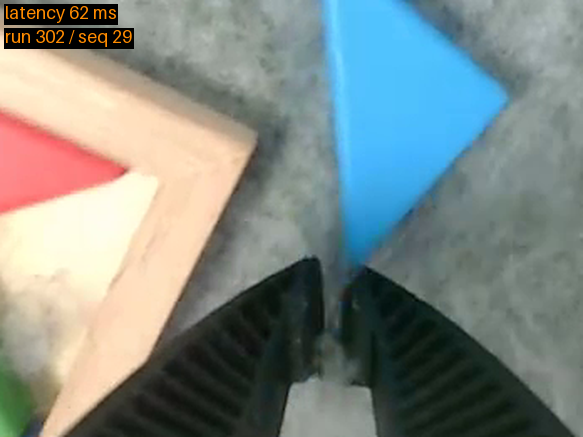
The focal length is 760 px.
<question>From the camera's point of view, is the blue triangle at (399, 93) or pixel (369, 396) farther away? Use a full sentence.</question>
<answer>Depth comparison of pixel (369, 396) and the blue triangle at (399, 93): the farther is pixel (369, 396).</answer>
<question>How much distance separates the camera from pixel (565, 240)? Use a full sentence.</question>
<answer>From the look of it, pixel (565, 240) is 120mm from the camera.</answer>
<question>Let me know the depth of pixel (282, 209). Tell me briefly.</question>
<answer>Pixel (282, 209) is at a depth of 119mm.</answer>
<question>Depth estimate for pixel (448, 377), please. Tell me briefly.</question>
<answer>The z-distance from the camera to pixel (448, 377) is 99mm.</answer>
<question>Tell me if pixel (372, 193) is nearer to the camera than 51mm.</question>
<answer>No.</answer>
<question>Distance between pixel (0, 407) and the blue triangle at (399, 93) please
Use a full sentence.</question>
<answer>The real-world distance between pixel (0, 407) and the blue triangle at (399, 93) is approximately 79mm.</answer>
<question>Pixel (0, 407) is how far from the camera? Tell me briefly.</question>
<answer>The z-distance from the camera to pixel (0, 407) is 126mm.</answer>
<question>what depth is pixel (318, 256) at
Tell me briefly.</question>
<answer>The depth of pixel (318, 256) is 122mm.</answer>
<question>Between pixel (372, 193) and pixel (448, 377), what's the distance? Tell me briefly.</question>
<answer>The Euclidean distance from pixel (372, 193) to pixel (448, 377) measures 28mm.</answer>
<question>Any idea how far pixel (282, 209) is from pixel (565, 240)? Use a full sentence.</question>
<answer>The actual distance between pixel (282, 209) and pixel (565, 240) is close to 46mm.</answer>
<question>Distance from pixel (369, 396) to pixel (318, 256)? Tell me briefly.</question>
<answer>Pixel (318, 256) and pixel (369, 396) are 27mm apart.</answer>
